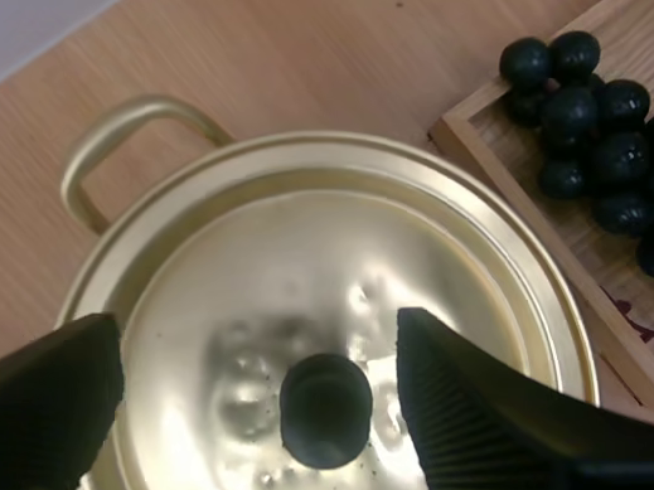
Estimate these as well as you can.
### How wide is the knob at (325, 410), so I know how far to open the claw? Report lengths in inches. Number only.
0.9

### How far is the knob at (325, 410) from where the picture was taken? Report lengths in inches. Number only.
4.9

